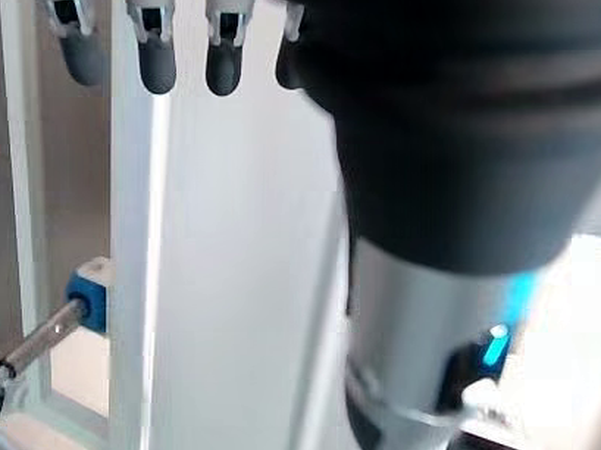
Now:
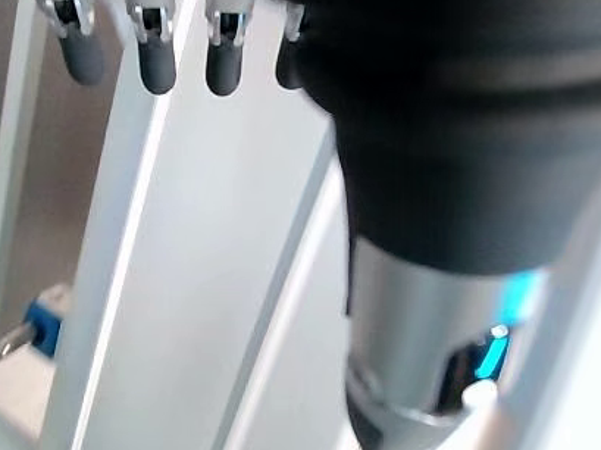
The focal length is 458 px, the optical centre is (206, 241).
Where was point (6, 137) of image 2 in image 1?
[13, 122]
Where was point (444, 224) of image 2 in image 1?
on the gripper
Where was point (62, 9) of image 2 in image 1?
on the gripper
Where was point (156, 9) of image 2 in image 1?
on the gripper
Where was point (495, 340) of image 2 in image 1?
on the gripper
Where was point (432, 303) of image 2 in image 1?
on the gripper
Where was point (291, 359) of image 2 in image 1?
hidden
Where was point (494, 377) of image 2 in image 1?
on the gripper
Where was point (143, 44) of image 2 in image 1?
on the gripper
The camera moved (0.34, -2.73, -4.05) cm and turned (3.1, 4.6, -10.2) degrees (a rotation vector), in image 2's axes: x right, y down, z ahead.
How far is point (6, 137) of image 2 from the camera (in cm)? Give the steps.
In image 1: (13, 122)
Lens distortion: small
With the camera's turn undone = (13, 122) rotated by (-3.1, -4.6, 10.2) degrees = (-6, 108)
Parallax in y = 108 - 137 = -29 px
Pixels from centre = 108 - 241 = -133 px
Depth = (focal length × move down - pixels from centre × move ahead) / parallax = (458 × (-2.73) - (-133) × (-4.05)) / (-29) = (-1250.34 - 538.65) / (-29) = -1788.99 / (-29) = 61.7 cm
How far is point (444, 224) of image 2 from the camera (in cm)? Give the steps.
In image 1: it moves with the camera, so can't triangulate
Depth by eye ≈ 6.2 cm
